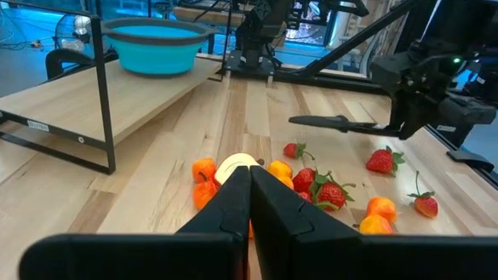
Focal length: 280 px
How much left-right adjustment before the fingers are lined up with the wooden board at pixel 60,104?
A) left: 24.9 centimeters B) right: 24.9 centimeters
A

For the small orange fruit at pixel 381,207, what's the left/right correction for the gripper?
A) left: 15.7 centimeters B) right: 15.7 centimeters
B

how far to strafe and how far to raise or lower to aim at the blue bowl at pixel 156,44
A) right: 13.0 centimeters; down: 3.2 centimeters B) left: 13.0 centimeters; up: 3.2 centimeters C) right: 13.0 centimeters; up: 3.2 centimeters D) left: 13.0 centimeters; down: 3.2 centimeters
B

How far back from the lens is the wooden board at pixel 60,104?
A) 39.0 centimeters B) 185.9 centimeters C) 85.1 centimeters D) 17.8 centimeters
A

